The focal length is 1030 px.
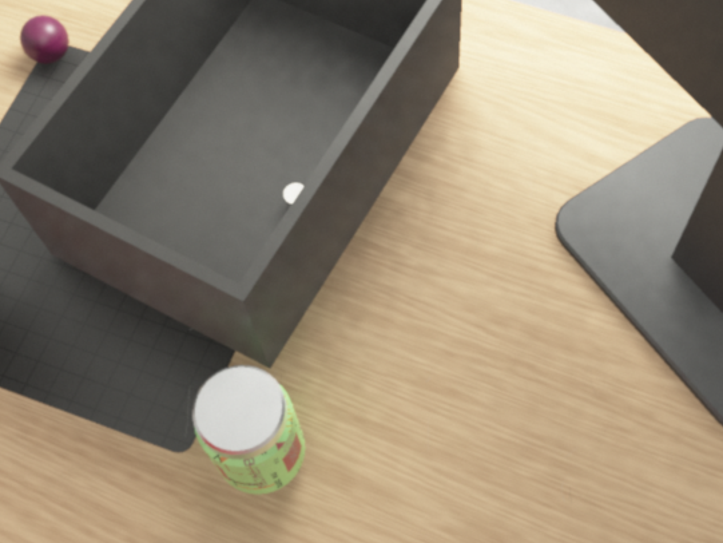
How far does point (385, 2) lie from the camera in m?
0.82

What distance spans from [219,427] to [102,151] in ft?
0.87

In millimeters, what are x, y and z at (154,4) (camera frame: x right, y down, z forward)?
(-152, -196, 764)

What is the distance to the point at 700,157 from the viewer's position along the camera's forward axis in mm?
793

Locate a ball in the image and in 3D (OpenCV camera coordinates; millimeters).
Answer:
(44, 39), at (-259, -190, 849)

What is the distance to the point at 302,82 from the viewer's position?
2.802ft

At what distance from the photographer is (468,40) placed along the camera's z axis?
2.843ft

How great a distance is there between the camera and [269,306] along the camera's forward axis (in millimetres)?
689

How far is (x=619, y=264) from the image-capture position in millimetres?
758

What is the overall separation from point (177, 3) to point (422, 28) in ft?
0.65

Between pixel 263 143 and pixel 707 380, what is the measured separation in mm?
383

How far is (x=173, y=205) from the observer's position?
31.89 inches

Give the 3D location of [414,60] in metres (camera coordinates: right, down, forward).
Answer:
(0.038, -0.150, 0.741)

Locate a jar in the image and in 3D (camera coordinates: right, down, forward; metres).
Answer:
[249, 429], at (-0.069, 0.097, 0.629)

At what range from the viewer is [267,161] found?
82.3 cm
